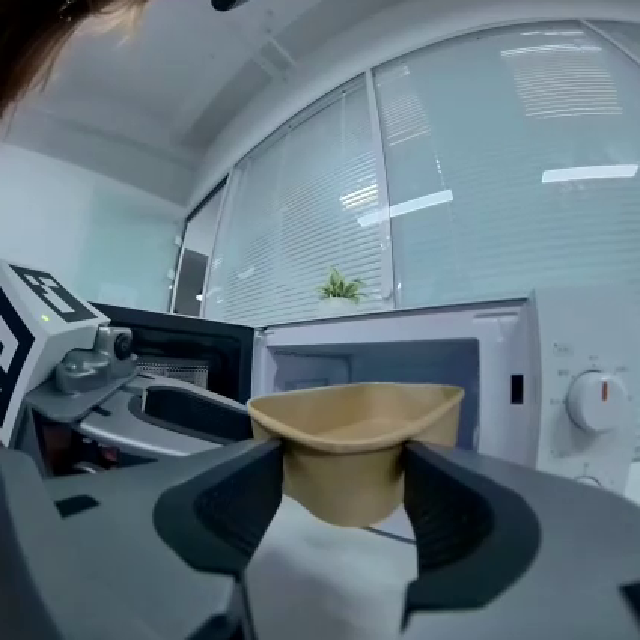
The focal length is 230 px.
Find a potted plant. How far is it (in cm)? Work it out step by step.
Pixel: (341, 295)
Edges: (326, 285), (355, 305)
Size in pixels = √((355 − 326)² + (305 − 285)²) = 35 px
True size ≈ 5.6 cm
Distance = focal length × true size ÷ size in pixels = 230 × 5.6 ÷ 35 = 36.8 cm
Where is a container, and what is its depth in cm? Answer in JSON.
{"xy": [318, 426], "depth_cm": 15.2}
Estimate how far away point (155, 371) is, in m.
0.233
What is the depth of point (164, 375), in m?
0.241
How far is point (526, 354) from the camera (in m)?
0.151
